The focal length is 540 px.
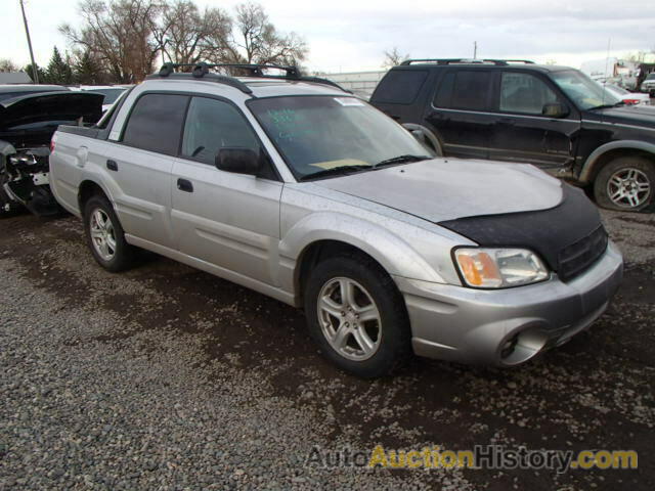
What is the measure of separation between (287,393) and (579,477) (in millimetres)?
1505

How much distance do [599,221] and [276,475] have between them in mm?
2366

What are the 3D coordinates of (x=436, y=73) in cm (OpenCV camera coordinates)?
(152, -241, 752)

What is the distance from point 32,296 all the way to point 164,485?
2.97 m

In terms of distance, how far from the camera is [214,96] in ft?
12.8

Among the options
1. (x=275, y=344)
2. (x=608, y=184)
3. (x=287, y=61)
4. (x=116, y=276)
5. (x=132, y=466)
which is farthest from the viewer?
(x=287, y=61)

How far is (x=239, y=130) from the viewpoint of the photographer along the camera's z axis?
12.1 ft

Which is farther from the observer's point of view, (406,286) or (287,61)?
(287,61)

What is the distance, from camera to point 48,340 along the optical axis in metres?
3.77

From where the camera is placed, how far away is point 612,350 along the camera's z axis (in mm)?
3266

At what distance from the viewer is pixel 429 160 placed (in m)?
4.01

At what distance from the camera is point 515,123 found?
22.4 ft

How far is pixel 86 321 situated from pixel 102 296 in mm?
528

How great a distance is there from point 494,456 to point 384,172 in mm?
1838

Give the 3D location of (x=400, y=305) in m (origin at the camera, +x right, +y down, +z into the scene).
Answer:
(0.38, 0.31, 2.81)

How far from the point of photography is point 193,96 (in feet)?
13.4

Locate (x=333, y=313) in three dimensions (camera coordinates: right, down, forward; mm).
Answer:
(33, 396, 3133)

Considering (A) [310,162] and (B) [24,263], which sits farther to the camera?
(B) [24,263]

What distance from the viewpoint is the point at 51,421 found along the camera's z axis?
283 cm

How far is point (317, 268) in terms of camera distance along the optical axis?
3133 mm

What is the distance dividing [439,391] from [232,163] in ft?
5.92

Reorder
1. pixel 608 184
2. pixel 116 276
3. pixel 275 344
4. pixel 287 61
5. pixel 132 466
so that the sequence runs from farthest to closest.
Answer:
pixel 287 61 > pixel 608 184 > pixel 116 276 > pixel 275 344 > pixel 132 466

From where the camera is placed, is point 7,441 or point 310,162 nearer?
point 7,441
